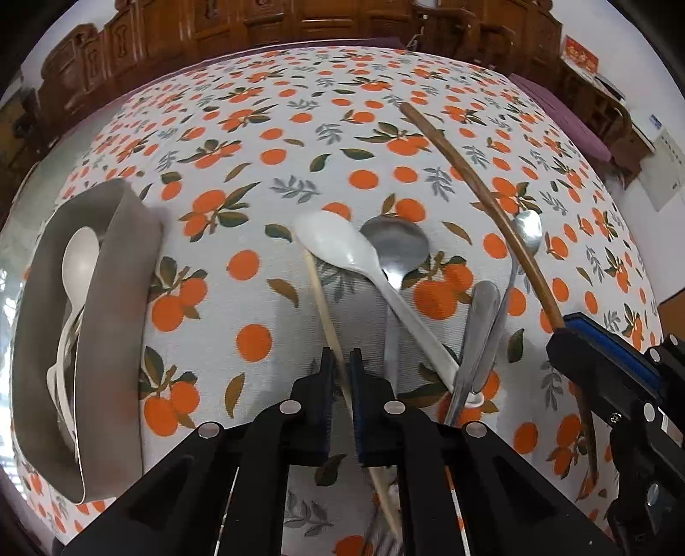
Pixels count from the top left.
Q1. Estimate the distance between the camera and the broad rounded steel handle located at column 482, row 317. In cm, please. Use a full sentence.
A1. The broad rounded steel handle located at column 482, row 317 sits 14.2 cm from the camera.

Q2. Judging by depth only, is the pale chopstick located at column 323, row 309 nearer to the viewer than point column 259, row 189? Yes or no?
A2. Yes

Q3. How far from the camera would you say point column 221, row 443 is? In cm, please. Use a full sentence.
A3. Point column 221, row 443 appears at a camera distance of 6.3 cm.

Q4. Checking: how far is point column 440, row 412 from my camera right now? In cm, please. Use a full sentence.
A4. The distance from the camera to point column 440, row 412 is 12.3 cm.

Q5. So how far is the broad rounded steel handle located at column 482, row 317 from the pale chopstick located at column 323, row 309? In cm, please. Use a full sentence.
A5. The Euclidean distance from the broad rounded steel handle located at column 482, row 317 to the pale chopstick located at column 323, row 309 measures 9.5 cm.

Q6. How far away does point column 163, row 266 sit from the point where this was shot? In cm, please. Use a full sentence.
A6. In this image, the depth of point column 163, row 266 is roughly 15.3 cm.

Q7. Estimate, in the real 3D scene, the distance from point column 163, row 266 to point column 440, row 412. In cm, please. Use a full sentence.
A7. The actual distance between point column 163, row 266 and point column 440, row 412 is close to 19.7 cm.

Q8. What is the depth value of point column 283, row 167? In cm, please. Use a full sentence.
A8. Along the camera's viewing axis, point column 283, row 167 is 18.8 cm out.

